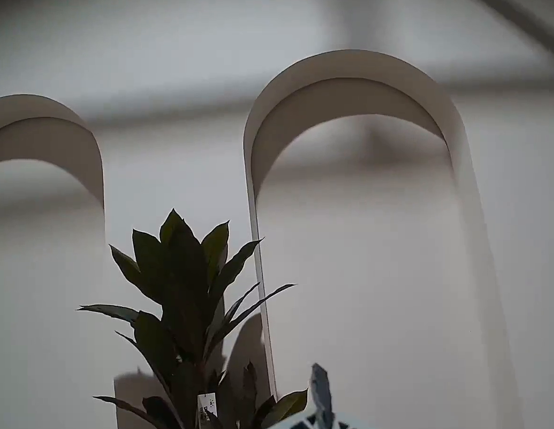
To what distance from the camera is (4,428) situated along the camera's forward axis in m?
1.564

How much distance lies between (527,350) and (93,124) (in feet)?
5.538

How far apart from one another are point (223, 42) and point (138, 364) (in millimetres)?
1189

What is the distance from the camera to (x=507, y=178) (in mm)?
1553

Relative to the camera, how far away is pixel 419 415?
149.5 centimetres

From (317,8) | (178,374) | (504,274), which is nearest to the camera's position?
(178,374)

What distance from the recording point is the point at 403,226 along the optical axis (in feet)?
5.637

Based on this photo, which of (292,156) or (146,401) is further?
(292,156)

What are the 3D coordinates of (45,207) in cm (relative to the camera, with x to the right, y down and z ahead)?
(-90.2, -4.0, 182.2)

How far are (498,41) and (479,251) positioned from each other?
836 mm

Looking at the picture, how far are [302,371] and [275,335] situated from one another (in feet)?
0.536

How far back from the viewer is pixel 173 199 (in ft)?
5.239

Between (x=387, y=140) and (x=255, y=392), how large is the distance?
3.590ft

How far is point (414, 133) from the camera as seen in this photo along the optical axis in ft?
6.024

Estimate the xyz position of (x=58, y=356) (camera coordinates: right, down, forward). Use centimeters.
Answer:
(-80.3, 49.6, 163.2)

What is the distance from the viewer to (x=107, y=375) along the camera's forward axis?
159.5 cm

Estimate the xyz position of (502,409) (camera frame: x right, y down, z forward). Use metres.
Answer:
(0.780, 0.666, 1.424)

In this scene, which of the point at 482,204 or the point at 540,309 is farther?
the point at 482,204

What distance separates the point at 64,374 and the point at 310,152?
4.045 ft

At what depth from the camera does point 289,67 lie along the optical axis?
5.702 ft

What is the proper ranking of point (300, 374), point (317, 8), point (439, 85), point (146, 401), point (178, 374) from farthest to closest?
point (317, 8)
point (439, 85)
point (300, 374)
point (146, 401)
point (178, 374)

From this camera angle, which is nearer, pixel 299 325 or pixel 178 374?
pixel 178 374

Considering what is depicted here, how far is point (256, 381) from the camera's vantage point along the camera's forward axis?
4.529 ft
